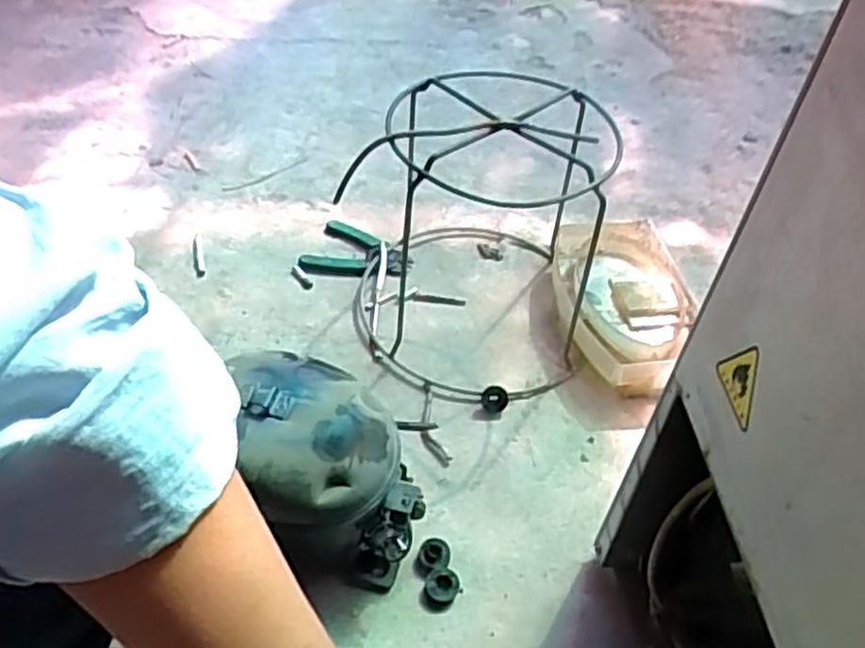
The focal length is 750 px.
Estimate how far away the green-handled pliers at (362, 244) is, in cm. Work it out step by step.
Edges: (297, 258), (400, 267)
Real size across the view ≈ 13.3 cm
Size in pixels = √((400 - 297)² + (267 - 258)²) = 103 px
Distance = focal length × real size / size in pixels = 750 × 13.3 / 103 = 96.8 cm
